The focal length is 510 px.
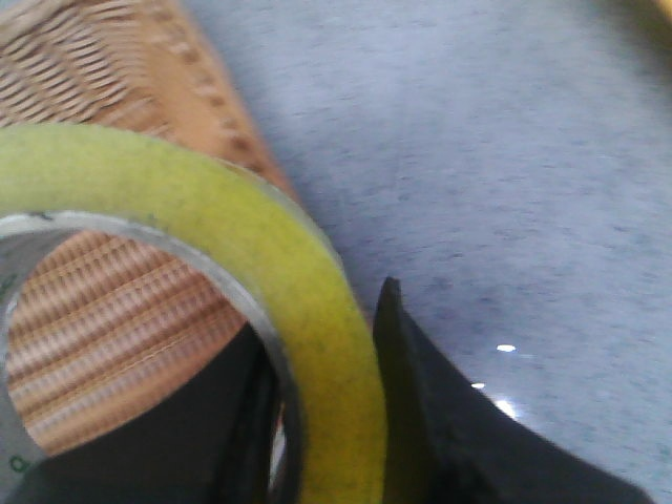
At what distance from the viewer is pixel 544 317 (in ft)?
0.88

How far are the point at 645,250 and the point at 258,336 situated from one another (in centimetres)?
25.0

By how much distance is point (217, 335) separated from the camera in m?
0.26

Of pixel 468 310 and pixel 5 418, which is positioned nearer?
pixel 5 418

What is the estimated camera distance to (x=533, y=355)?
0.865 feet

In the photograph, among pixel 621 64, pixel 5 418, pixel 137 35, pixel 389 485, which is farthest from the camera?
pixel 621 64

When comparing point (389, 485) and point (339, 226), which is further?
point (339, 226)

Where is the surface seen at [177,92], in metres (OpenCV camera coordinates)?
(-0.086, -0.074, 0.281)

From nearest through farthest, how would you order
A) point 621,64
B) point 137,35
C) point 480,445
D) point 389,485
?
point 480,445 < point 389,485 < point 137,35 < point 621,64

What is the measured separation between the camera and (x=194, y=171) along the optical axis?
0.295 ft

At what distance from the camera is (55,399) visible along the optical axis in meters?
0.27

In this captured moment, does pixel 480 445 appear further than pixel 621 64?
No

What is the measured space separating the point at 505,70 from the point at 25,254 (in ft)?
0.86

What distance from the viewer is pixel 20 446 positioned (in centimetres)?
15.0

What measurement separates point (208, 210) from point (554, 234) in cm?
23.3

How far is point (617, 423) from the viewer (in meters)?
0.25

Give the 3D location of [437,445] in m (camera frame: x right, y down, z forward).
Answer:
(0.014, 0.029, 0.070)

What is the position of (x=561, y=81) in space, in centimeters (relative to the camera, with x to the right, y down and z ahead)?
(12.8, -8.4, 29.5)

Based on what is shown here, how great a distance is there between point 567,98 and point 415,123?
0.09 metres

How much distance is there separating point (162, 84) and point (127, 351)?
14.6cm

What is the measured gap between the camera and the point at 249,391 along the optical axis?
0.272 feet

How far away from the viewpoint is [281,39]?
0.32 meters

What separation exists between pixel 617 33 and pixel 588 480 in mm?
305
